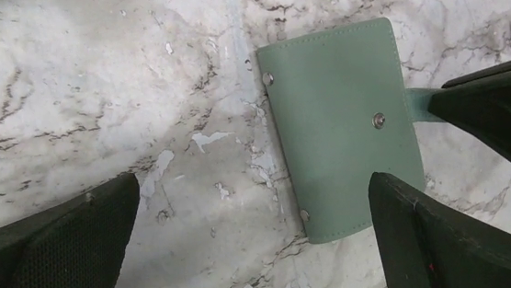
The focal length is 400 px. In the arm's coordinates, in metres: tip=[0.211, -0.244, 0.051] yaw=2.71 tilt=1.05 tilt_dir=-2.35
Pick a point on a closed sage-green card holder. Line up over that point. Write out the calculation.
Closed sage-green card holder: at (335, 127)
Going straight down, the gripper lands at: (208, 177)
Error right in the image ≈ 0.061 m
Error up in the image ≈ 0.025 m
Image right, in the arm's axes = (cos(yaw), sin(yaw)) = (cos(2.71), sin(2.71)) = (-0.908, 0.418)
Image up, in the arm's axes = (-sin(yaw), cos(yaw)) = (-0.418, -0.908)
Move = error right × image right + error up × image up = 0.061 × (-0.908, 0.418) + 0.025 × (-0.418, -0.908) = (-0.066, 0.003) m
Goal = tip + move = (0.211, -0.244) + (-0.066, 0.003) = (0.145, -0.241) m
Length of the move = √((-0.066)² + 0.003²) = 0.066 m
Lined up before the move (within 0.02 m)? 0.066 ≥ 0.02, so no
